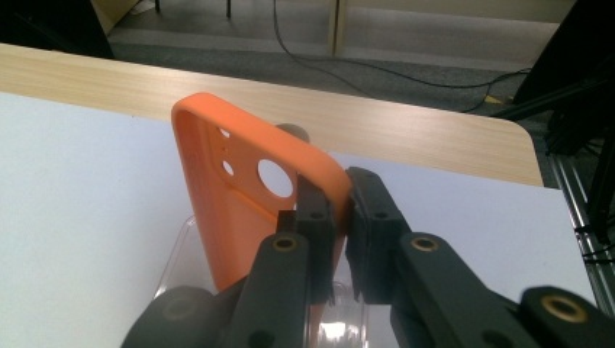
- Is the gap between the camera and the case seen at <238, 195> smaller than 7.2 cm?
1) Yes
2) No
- 2) No
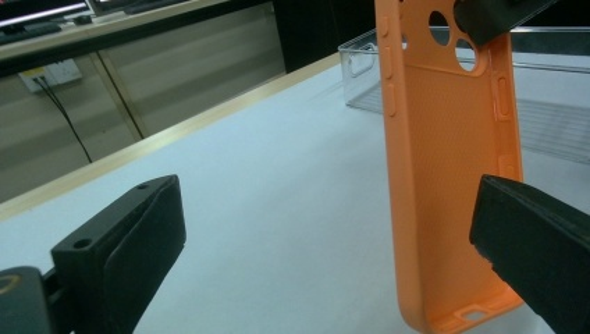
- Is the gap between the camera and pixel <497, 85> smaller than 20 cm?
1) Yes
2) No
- 1) Yes
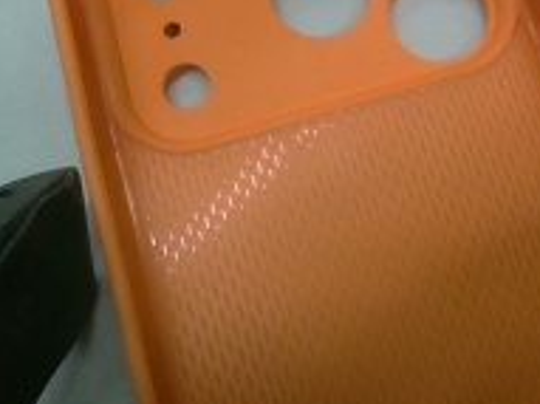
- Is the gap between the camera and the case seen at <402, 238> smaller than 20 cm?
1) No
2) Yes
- 2) Yes
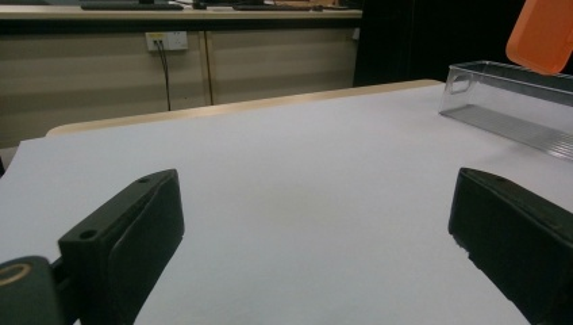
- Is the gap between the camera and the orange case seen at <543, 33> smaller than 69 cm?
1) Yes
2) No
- 1) Yes
